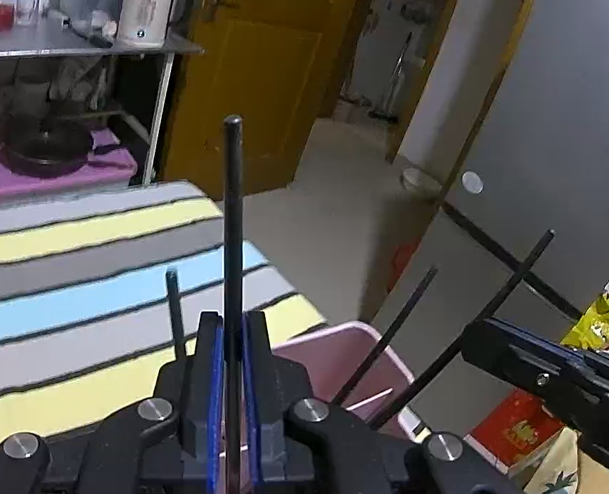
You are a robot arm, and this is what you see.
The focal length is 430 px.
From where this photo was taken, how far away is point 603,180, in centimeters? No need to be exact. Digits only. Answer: 80
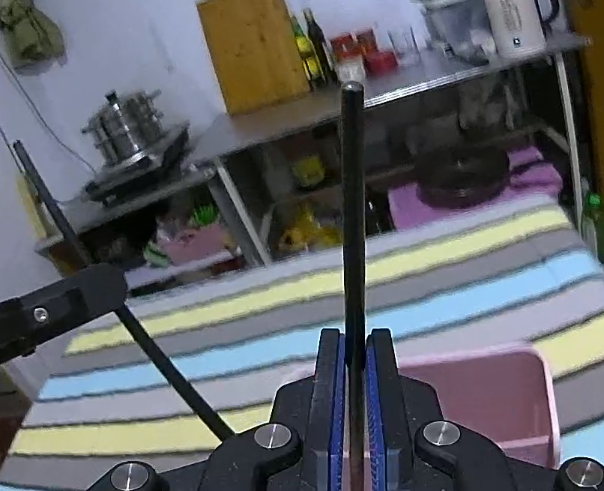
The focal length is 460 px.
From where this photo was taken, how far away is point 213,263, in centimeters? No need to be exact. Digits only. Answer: 141
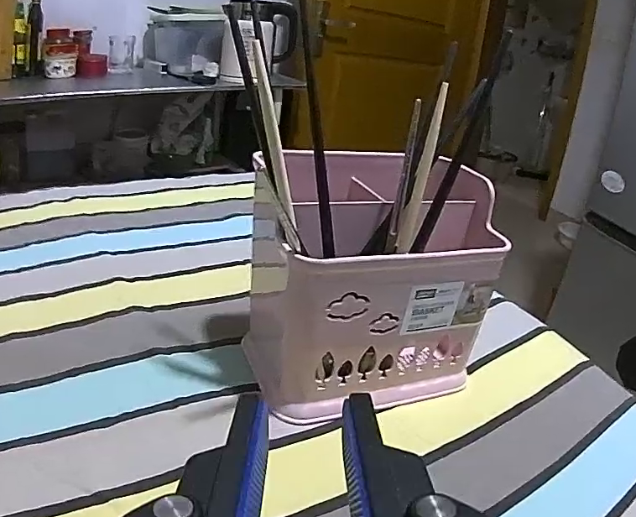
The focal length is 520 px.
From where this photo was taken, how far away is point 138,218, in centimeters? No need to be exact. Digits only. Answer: 53
